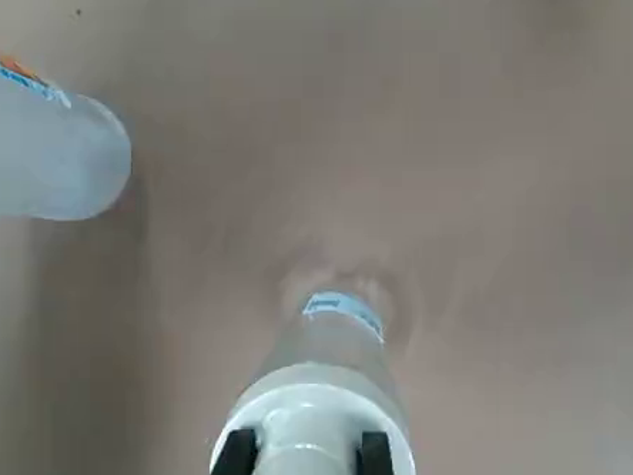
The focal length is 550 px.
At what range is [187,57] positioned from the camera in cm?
39.7

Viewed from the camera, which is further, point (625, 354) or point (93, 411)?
point (93, 411)

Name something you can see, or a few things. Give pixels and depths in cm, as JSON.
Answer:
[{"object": "condiment bottle", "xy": [315, 381], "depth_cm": 15.4}]

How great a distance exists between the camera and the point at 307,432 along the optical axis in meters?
0.138

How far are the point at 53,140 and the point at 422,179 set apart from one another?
9.13 inches

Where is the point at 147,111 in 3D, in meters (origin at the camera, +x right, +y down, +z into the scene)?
(-0.119, -0.088, 0.399)

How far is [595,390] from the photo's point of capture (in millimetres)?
378

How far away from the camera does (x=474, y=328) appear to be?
384mm

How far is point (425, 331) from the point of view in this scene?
1.266ft

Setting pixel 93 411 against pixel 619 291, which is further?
pixel 93 411

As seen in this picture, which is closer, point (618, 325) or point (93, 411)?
point (618, 325)

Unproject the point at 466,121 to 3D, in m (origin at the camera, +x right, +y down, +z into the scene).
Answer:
(0.105, -0.080, 0.384)

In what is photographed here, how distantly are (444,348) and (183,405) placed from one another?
0.192 m

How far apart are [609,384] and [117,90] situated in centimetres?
40.7

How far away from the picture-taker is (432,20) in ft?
1.266

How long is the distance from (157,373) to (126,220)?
0.112 meters

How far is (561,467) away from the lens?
0.379 metres

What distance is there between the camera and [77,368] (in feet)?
1.320
